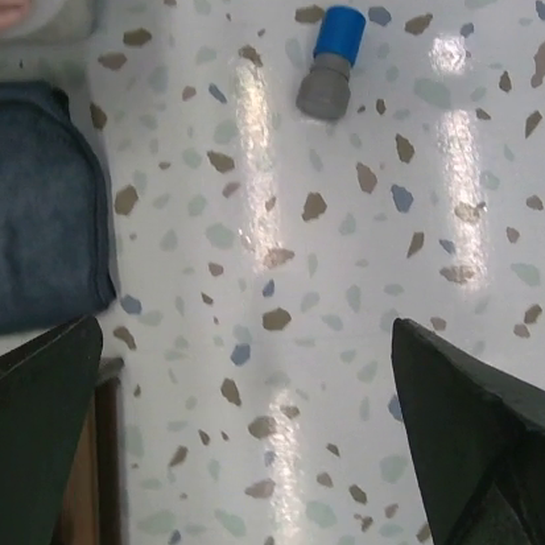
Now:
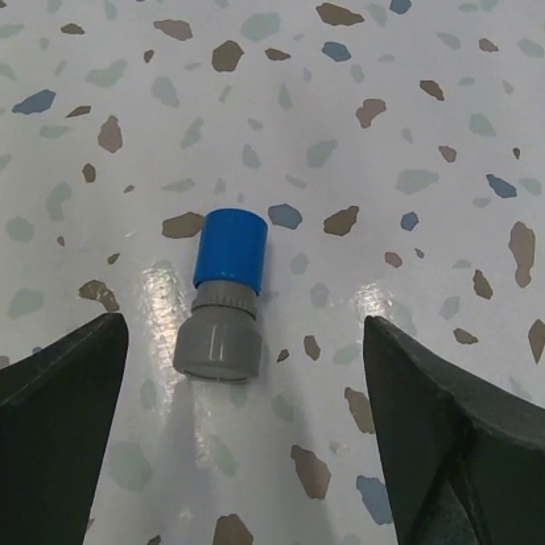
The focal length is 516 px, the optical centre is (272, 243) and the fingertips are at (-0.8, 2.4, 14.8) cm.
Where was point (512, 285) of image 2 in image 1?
[527, 85]
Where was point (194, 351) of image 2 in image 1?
[309, 96]
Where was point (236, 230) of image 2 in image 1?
[345, 22]
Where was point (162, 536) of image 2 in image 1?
[277, 198]
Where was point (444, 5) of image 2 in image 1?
out of view
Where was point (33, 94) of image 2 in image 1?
out of view
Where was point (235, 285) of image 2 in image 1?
[340, 58]
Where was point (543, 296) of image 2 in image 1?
out of view
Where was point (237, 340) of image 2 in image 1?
[336, 92]
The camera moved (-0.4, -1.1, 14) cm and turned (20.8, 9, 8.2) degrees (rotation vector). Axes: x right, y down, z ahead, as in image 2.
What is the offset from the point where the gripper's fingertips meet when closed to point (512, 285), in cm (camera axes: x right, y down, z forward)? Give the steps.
Match in image 1: (527, 85)
Lens distortion: small
Corrected for the turn = (527, 85) rotated by (-20.8, -9, -8.2) degrees = (413, 255)
Parallax in x = 413 − 512 = -99 px
Pixels from centre = 413 − 272 = 141 px
Depth = (focal length × move right − pixels from centre × move ahead) ÷ parallax = (516 × (-0.4) − 141 × 14) ÷ (-99) = (-206.4 − 1974) ÷ (-99) = -2180.4 ÷ (-99) = 22.0 cm
Right of the camera = (x − centre x) × depth ÷ focal length = (512 − 272) × 22.0 ÷ 516 = 10.2 cm
Down from the camera = (y − centre y) × depth ÷ focal length = (285 − 243) × 22.0 ÷ 516 = 1.8 cm
From the fingertips = (right, down, depth) − fingertips = (10.2, 1.8, 22.0) − (-0.8, 2.4, 14.8) = (11.0, -0.6, 7.2) cm
Would the fingertips close on that exact spot? no
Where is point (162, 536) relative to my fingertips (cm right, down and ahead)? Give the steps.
Match in image 1: (277, 198)
Lens distortion: small
Corrected for the turn = (277, 198) rotated by (-20.8, -9, -8.2) degrees = (201, 395)
Parallax in y = 395 − 536 = -141 px
Pixels from centre = 395 − 243 = 152 px
Depth = (focal length × move down − pixels from centre × move ahead) ÷ parallax = (516 × (-1.1) − 152 × 14) ÷ (-141) = (-567.6 − 2128) ÷ (-141) = -2695.6 ÷ (-141) = 19.1 cm
Right of the camera ≈ -4.1 cm
Down from the camera ≈ 11.0 cm
From the fingertips = (right, down, depth) − fingertips = (-4.1, 11.0, 19.1) − (-0.8, 2.4, 14.8) = (-3.3, 8.6, 4.3) cm
Would the fingertips close on that exact spot? no
